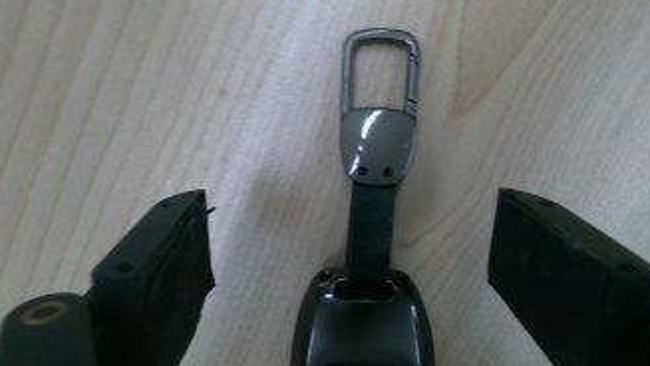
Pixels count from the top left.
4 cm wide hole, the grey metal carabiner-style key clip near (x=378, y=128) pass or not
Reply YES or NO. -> YES
